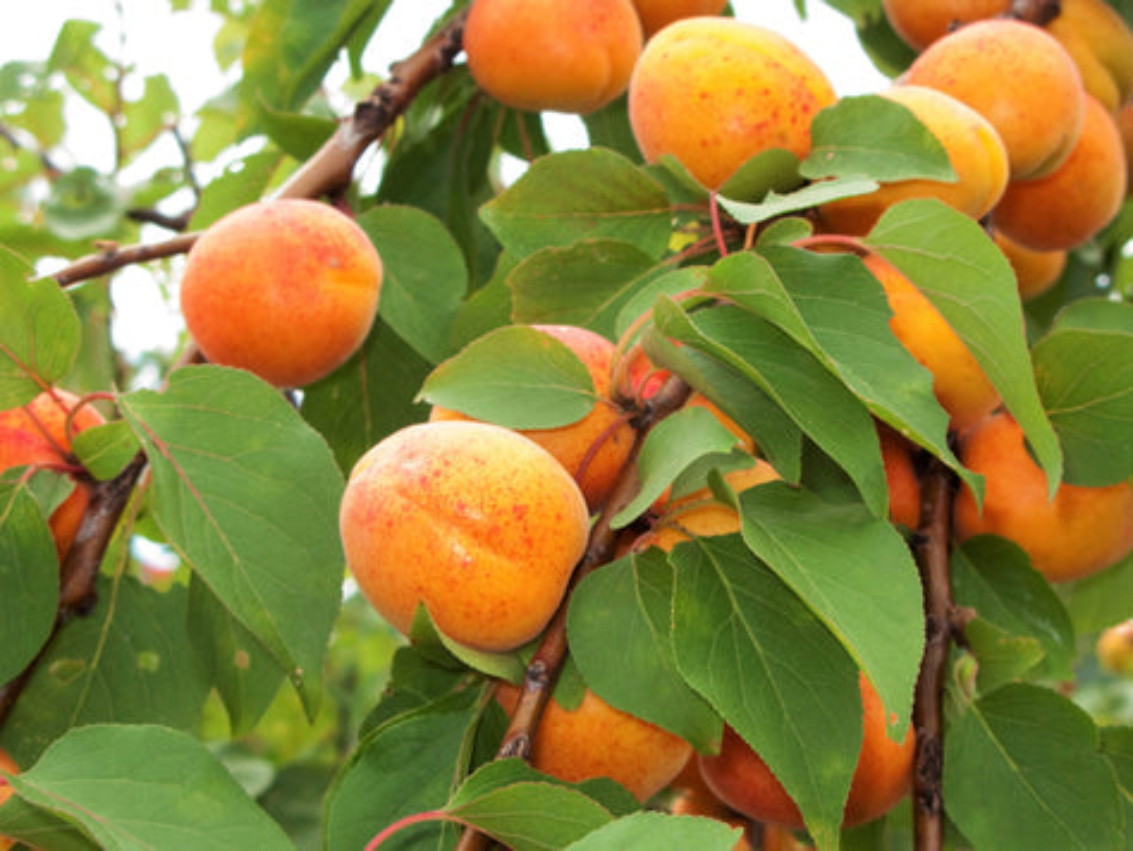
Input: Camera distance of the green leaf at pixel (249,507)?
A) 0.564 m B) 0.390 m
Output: B)
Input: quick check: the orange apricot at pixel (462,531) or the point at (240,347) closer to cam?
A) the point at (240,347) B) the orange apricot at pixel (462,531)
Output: B)
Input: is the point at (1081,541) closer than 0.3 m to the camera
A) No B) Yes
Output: A)
